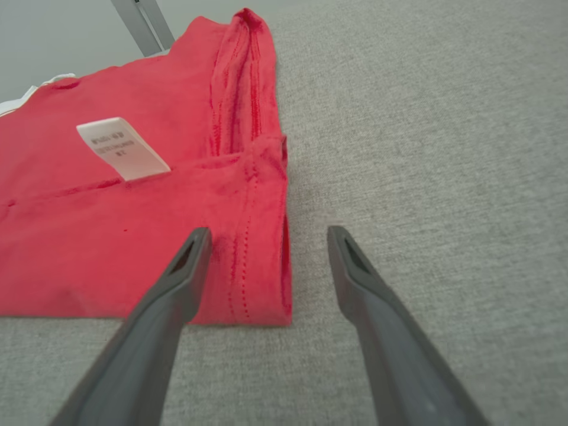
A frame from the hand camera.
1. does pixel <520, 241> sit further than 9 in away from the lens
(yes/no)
no
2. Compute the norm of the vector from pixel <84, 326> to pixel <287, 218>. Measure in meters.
around 0.10 m
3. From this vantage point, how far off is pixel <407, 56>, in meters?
around 0.18 m
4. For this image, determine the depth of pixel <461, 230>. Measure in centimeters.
around 11 cm
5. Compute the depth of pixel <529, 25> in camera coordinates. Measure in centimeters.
around 18 cm
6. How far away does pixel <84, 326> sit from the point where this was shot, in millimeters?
around 119 mm
